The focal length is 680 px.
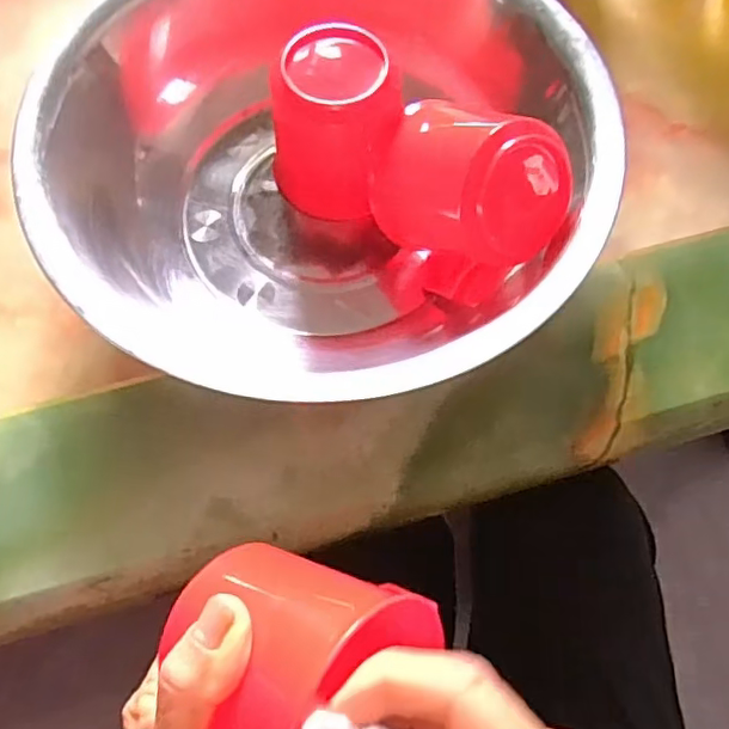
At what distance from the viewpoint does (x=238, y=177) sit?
0.401m

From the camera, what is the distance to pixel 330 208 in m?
0.367

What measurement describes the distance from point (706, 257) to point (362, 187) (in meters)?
0.194

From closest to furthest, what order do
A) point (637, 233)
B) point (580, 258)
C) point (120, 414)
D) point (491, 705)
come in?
point (491, 705) < point (580, 258) < point (120, 414) < point (637, 233)

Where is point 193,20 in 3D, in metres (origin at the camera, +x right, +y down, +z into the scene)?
(-0.095, -0.190, 0.374)

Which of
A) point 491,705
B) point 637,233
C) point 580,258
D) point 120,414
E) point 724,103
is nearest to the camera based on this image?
point 491,705

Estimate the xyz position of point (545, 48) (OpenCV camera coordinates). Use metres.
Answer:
(0.094, -0.165, 0.353)

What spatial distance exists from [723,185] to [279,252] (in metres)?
0.259

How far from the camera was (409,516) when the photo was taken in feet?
1.079

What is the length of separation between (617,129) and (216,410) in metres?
0.238

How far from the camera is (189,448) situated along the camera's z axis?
1.085 ft

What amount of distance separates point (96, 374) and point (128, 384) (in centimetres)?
2.0

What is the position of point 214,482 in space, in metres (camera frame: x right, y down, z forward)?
(-0.072, 0.057, 0.326)

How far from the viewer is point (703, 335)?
360 millimetres

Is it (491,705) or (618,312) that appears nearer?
(491,705)

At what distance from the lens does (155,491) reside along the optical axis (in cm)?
32.2

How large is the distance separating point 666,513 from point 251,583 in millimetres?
717

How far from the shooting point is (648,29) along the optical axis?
455 mm

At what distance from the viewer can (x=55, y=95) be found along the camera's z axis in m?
0.338

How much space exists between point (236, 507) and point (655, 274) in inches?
10.02

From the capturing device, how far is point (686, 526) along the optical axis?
0.813 meters

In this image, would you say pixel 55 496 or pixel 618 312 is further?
pixel 618 312
